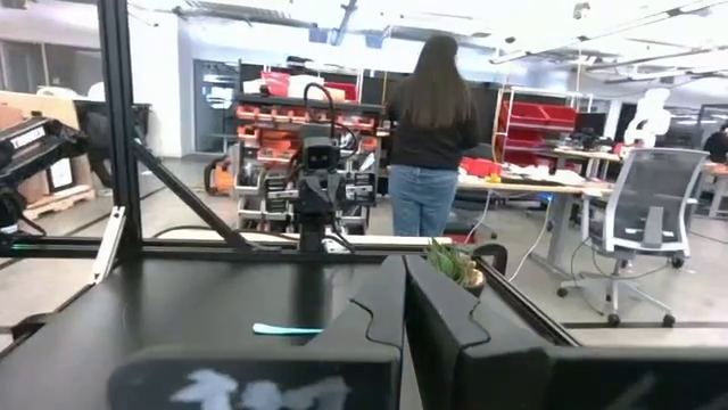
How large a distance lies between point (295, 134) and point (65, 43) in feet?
11.347

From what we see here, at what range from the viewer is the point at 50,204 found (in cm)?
310.8

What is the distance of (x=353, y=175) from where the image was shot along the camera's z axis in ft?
2.084

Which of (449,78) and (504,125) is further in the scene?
(504,125)

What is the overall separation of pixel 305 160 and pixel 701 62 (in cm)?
580.1

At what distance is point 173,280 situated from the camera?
63.9cm

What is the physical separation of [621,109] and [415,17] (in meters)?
2.663

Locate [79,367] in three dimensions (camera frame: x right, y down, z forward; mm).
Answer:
(-333, 186, 422)

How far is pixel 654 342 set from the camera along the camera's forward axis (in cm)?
204.8

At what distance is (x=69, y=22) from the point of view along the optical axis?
3.857 metres

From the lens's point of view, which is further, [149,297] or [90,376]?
[149,297]

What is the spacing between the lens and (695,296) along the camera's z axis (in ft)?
8.691

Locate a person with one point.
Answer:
(428, 136)

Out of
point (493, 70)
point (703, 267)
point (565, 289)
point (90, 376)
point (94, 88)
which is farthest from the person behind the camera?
point (493, 70)

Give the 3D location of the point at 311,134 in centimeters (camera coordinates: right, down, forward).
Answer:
(-9.6, -12.6, 64.5)

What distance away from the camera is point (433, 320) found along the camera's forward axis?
7.2 centimetres

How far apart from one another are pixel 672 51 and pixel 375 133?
441.6cm

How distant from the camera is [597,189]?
2.438 metres
